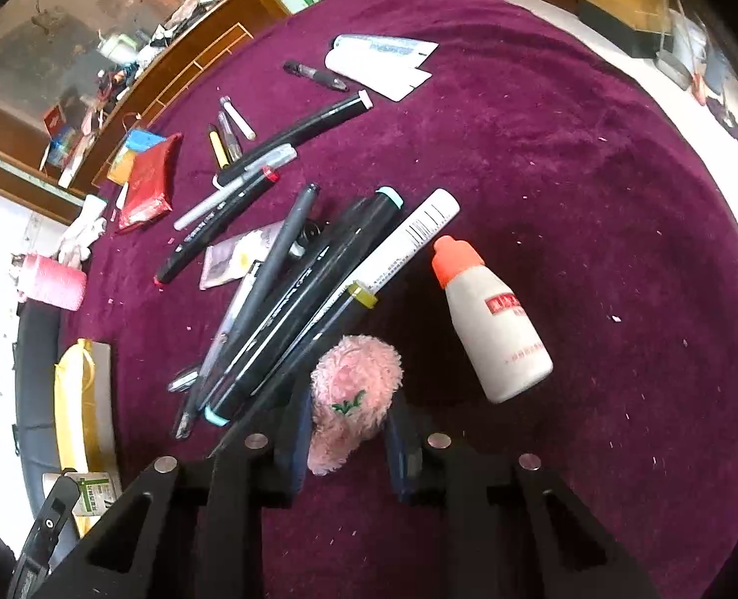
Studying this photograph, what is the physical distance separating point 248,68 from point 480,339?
0.454 metres

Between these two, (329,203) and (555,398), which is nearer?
(555,398)

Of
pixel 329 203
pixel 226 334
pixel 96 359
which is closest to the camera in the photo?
pixel 226 334

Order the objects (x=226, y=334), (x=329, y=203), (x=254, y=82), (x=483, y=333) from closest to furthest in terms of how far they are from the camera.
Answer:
(x=483, y=333) → (x=226, y=334) → (x=329, y=203) → (x=254, y=82)

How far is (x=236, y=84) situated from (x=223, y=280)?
1.039 feet

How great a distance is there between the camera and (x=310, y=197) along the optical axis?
0.145 meters

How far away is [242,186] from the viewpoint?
0.202 meters

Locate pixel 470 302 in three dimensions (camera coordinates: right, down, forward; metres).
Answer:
(0.037, 0.001, 0.107)

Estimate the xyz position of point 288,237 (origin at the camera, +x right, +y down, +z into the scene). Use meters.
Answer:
(-0.040, -0.031, 0.147)

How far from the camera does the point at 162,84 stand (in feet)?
2.179

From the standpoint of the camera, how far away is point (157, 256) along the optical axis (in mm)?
255

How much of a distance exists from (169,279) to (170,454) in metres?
0.151

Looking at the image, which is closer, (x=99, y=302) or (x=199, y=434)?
(x=199, y=434)

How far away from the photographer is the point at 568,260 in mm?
115

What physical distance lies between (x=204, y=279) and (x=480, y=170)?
20.1 centimetres

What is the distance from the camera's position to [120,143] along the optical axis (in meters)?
0.779

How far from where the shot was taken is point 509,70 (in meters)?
0.150

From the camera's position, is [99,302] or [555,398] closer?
[555,398]

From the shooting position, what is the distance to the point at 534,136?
0.134 m

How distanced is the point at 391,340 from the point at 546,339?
0.232 ft

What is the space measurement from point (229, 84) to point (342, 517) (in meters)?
0.503

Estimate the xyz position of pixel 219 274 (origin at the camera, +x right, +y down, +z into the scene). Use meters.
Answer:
(-0.105, -0.018, 0.195)

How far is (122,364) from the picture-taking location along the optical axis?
0.243 metres
